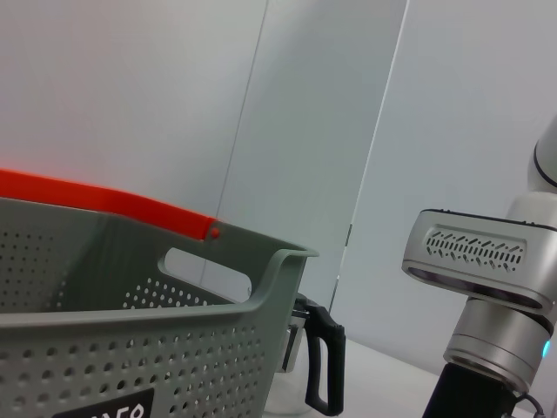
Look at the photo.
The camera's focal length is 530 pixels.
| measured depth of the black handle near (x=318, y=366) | 56.9 cm. |
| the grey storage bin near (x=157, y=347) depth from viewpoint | 27.3 cm. |
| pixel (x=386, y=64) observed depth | 94.2 cm. |
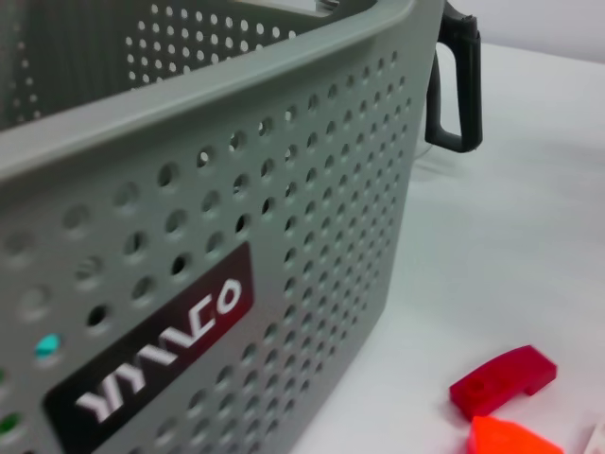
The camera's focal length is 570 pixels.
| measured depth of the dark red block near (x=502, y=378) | 24.5 cm. |
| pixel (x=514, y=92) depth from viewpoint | 59.8 cm. |
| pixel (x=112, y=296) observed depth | 10.6 cm. |
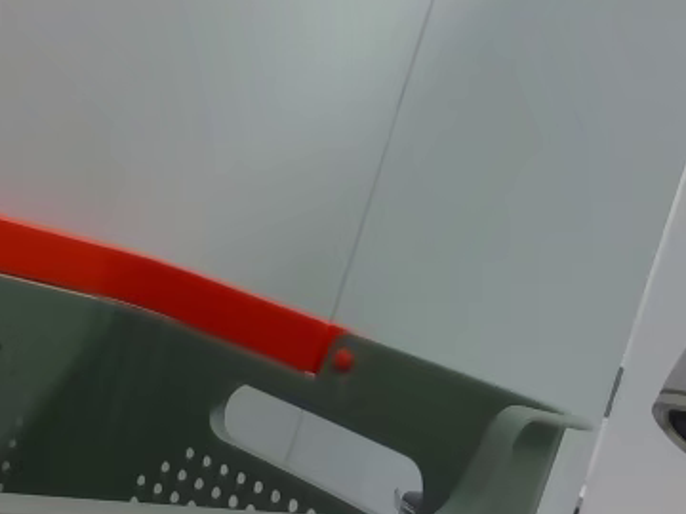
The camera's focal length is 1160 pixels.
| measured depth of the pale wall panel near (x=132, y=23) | 51.7 cm. |
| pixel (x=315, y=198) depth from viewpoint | 64.0 cm. |
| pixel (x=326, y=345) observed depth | 47.8 cm. |
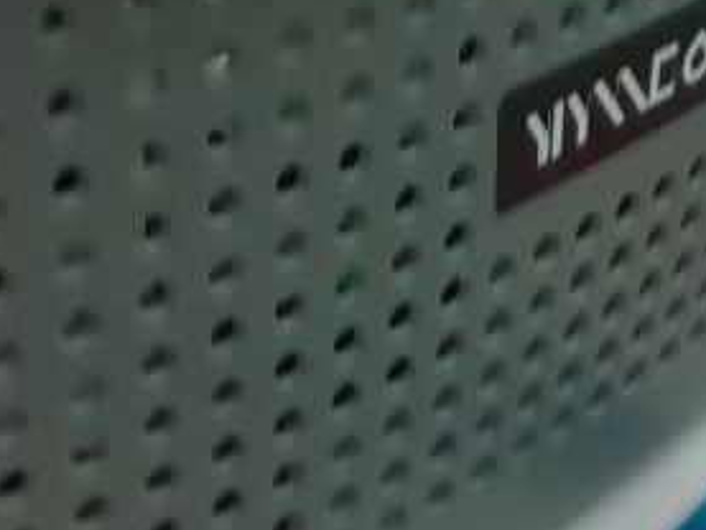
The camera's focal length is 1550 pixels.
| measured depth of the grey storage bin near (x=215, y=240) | 19.8 cm. |
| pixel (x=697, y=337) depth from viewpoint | 30.0 cm. |
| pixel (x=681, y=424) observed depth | 31.8 cm. |
